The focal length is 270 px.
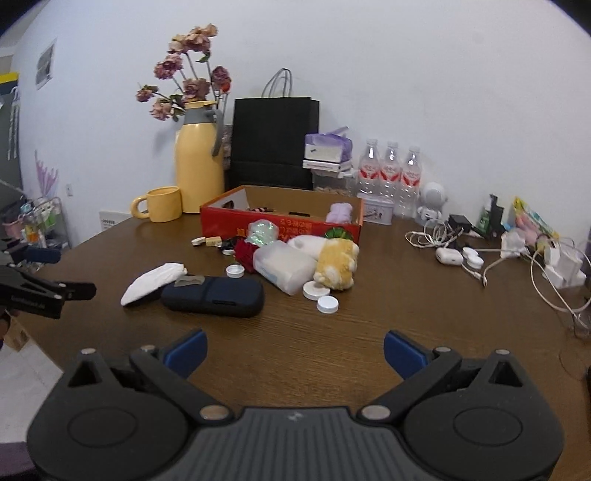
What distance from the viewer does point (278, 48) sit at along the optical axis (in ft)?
2.18

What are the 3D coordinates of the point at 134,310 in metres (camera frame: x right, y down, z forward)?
(-0.236, 0.066, 0.343)

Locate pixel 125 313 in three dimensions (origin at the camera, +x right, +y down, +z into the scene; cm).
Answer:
(-24.9, 6.9, 33.5)

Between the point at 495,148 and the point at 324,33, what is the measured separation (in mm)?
622

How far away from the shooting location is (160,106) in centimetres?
64.3

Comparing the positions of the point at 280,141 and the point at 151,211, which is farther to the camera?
the point at 280,141

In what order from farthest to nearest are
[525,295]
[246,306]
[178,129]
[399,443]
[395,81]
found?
[178,129] > [395,81] > [525,295] > [246,306] > [399,443]

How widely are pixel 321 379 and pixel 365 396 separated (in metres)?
0.05

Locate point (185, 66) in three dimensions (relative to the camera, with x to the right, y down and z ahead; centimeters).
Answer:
(-41.4, -73.2, 75.0)

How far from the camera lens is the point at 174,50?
54.1cm

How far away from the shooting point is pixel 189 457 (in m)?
0.04

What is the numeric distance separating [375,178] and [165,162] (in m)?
0.82

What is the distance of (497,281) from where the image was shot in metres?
0.47

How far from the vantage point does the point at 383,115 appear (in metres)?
0.69

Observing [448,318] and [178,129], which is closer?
[448,318]

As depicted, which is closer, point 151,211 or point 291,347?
point 291,347

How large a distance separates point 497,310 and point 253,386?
0.41 meters

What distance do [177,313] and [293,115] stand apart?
0.59m

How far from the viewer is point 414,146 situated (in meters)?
0.70

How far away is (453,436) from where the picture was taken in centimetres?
4.2

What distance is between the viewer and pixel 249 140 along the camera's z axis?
29.24 inches

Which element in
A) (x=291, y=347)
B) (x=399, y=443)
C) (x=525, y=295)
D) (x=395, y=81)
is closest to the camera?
(x=399, y=443)

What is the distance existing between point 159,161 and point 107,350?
958 mm
